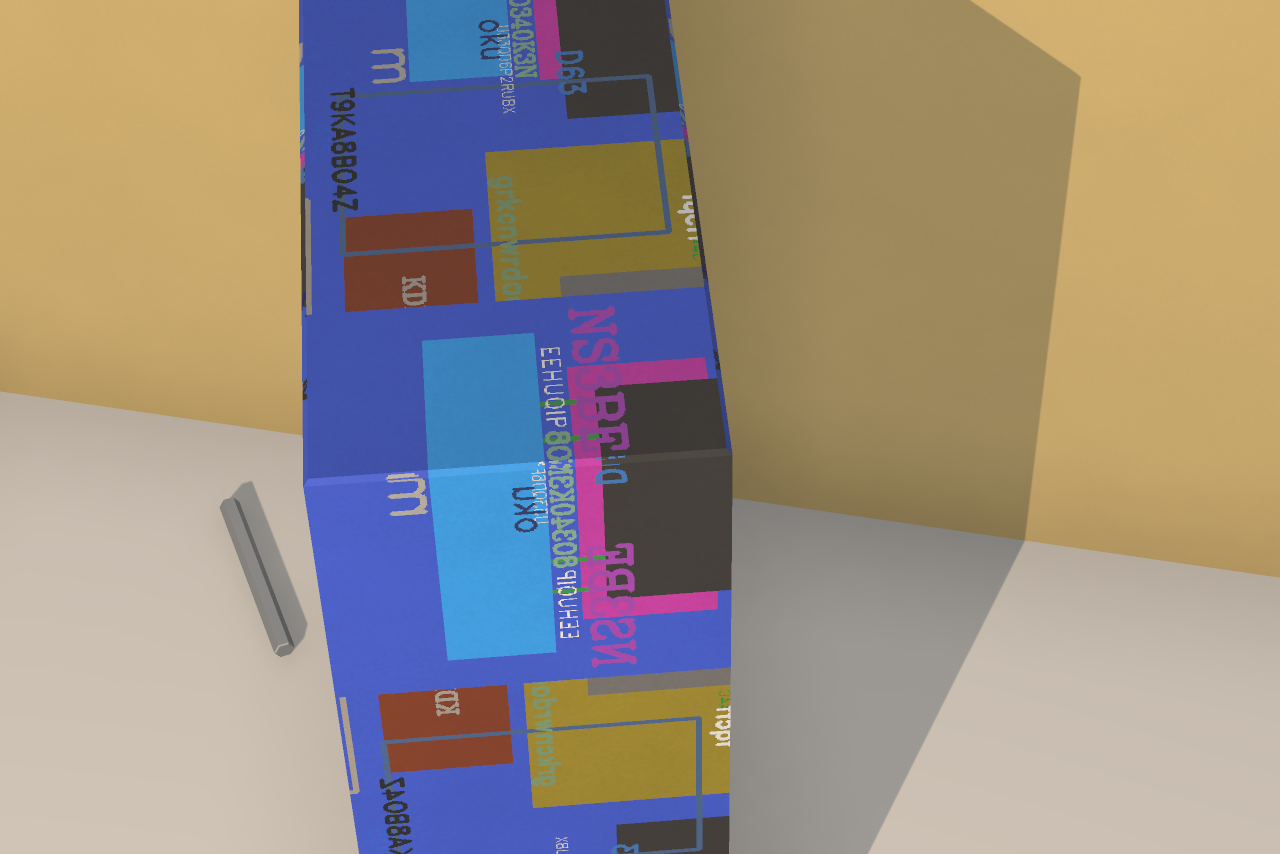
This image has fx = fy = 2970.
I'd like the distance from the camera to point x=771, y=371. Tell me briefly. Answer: About 664 mm.
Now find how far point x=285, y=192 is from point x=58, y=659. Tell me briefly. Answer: Best guess: 118 mm.
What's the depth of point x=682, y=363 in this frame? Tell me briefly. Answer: Depth: 450 mm.
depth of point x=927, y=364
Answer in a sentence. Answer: Point x=927, y=364 sits about 652 mm away.
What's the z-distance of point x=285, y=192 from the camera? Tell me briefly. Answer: Looks like 655 mm.
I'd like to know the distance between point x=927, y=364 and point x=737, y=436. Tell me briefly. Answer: 53 mm
